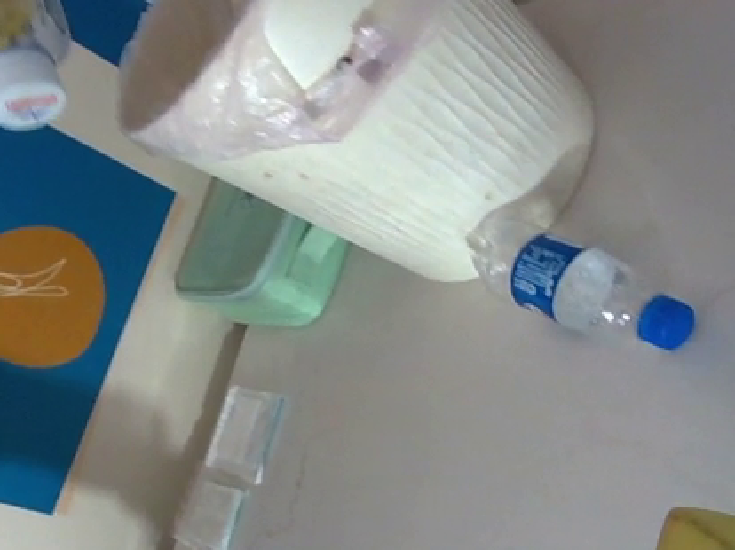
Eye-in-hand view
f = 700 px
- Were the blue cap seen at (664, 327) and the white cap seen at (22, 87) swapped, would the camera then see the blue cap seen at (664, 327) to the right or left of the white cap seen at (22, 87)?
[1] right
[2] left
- [2] left
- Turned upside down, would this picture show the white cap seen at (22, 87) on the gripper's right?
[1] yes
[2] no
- [1] yes
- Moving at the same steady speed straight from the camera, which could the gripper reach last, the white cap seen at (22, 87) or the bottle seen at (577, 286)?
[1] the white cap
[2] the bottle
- [2] the bottle
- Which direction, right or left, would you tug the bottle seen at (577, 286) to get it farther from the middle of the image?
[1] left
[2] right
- [2] right
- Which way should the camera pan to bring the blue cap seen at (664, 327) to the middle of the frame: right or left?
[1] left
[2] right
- [2] right
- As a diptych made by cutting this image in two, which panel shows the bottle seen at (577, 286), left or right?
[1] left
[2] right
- [2] right
